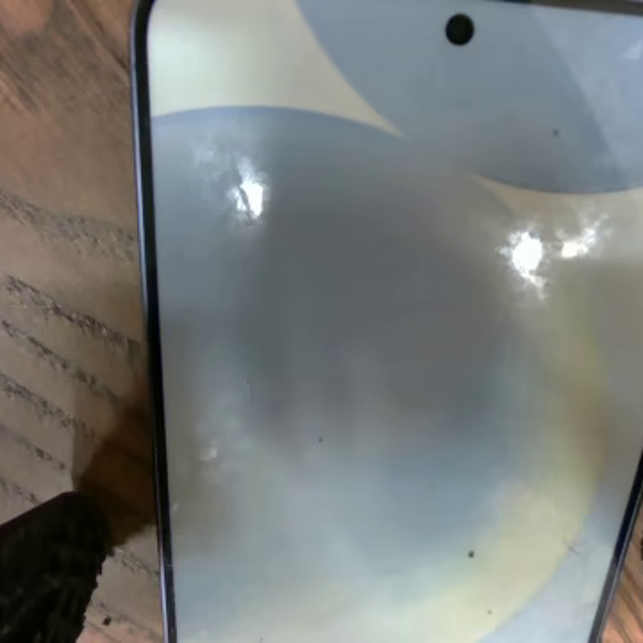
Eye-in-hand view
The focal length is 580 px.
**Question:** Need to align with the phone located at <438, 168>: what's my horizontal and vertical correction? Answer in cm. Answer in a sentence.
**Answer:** That's 0.8 cm right and 5.7 cm up.

